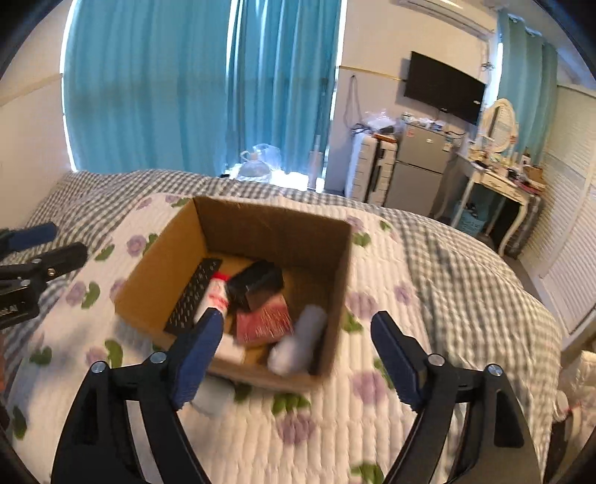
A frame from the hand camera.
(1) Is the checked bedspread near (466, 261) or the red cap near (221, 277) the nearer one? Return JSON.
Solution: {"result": "red cap"}
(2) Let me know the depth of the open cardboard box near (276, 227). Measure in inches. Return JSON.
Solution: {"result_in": 11.7}
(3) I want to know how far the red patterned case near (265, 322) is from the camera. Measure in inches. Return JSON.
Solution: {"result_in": 10.3}
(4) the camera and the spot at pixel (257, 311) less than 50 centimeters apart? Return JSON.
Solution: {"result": true}
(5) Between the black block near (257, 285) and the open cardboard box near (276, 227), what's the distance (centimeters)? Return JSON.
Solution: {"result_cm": 7.9}
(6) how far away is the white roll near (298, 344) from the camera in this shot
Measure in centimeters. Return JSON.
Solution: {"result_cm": 23.6}
